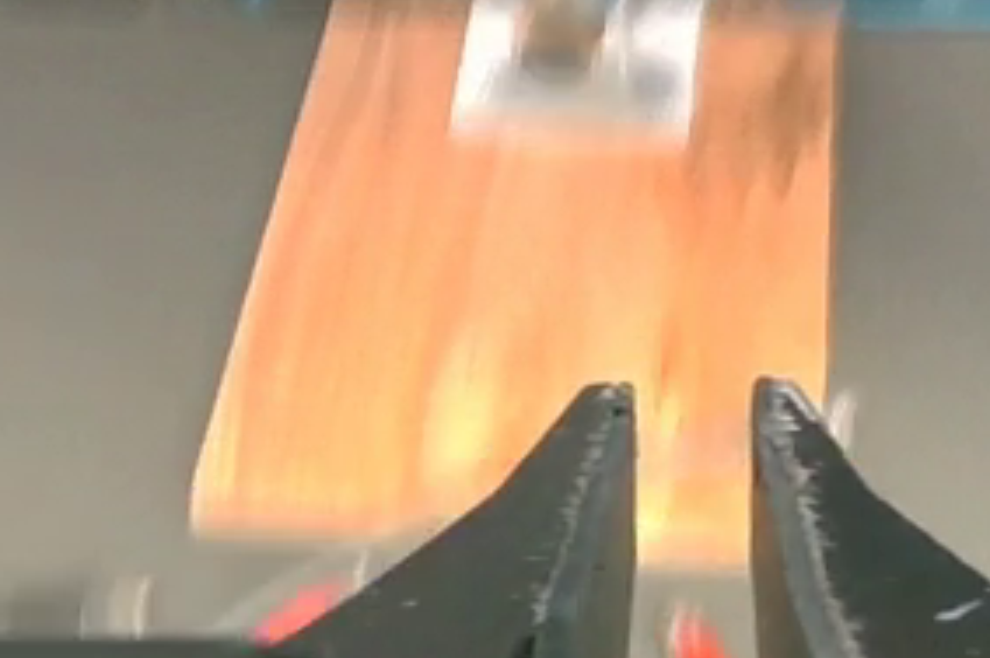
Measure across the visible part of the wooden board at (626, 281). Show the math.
True size ≈ 22.2 cm
Endpoints: (262, 257), (827, 295)
Size in pixels = √((827 − 262)² + (295 − 257)²) = 566 px
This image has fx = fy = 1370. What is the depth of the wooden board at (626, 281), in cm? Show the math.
Distance from the camera = focal length × true size / size in pixels = 1370 × 22.2 / 566 = 53.7 cm
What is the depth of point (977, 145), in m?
0.568
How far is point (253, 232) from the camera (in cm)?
55.2
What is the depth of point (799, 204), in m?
0.543
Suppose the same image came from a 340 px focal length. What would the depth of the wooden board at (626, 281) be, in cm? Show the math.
Distance from the camera = focal length × true size / size in pixels = 340 × 22.2 / 566 = 13.3 cm
